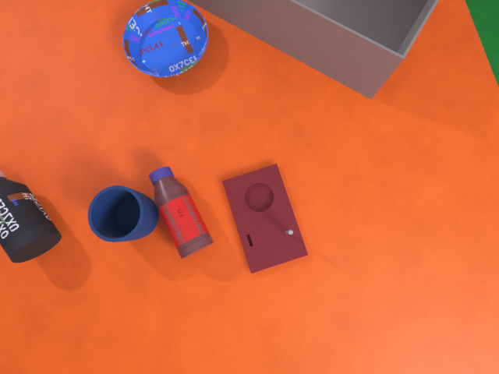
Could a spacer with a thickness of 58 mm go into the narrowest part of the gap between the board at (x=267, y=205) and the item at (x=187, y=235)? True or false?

False

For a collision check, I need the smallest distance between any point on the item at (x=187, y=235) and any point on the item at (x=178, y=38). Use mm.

Roughly 129 mm

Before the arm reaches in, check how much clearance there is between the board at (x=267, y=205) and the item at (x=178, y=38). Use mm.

Roughly 162 mm

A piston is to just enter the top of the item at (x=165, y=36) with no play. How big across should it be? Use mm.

Roughly 120 mm

